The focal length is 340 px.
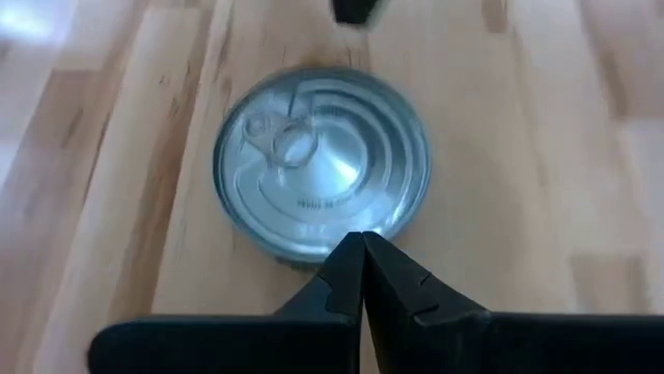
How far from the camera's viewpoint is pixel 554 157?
0.166 meters

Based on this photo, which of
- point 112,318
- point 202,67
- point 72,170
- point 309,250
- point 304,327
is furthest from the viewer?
point 202,67

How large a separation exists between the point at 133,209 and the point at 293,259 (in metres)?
0.094

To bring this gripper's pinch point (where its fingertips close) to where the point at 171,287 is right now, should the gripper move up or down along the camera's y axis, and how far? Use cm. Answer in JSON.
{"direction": "down", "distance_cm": 2.4}

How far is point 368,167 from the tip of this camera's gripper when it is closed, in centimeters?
3.4

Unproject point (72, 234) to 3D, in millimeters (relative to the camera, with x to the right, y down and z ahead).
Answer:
(-123, 21, 156)

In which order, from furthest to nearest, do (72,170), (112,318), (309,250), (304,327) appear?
(72,170)
(112,318)
(309,250)
(304,327)

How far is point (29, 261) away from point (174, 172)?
0.242ft

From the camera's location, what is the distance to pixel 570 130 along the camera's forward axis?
0.563 ft

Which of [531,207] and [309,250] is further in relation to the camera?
[531,207]

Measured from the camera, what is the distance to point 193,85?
0.611ft

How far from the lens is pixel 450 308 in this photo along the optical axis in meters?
0.059

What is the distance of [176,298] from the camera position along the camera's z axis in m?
0.145

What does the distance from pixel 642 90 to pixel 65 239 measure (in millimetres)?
303

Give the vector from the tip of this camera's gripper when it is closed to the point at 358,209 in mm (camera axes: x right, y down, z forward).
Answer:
(-1, -12, 13)

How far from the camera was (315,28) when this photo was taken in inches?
7.89

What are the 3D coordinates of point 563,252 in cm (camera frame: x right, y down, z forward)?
(10.3, 2.8, 14.9)

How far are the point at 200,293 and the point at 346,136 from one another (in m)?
0.092

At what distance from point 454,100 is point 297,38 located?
97 mm

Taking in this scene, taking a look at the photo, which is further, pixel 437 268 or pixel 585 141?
pixel 585 141

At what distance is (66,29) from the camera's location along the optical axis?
20.4 cm

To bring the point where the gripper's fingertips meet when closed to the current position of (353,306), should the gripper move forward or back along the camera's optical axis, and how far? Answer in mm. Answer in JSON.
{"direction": "back", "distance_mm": 49}

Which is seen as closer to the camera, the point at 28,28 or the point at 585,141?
the point at 585,141

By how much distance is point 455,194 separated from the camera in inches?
6.30

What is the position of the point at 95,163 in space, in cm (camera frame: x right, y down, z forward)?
(-12.1, -1.3, 17.0)

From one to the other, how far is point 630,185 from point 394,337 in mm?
162

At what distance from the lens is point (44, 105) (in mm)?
183
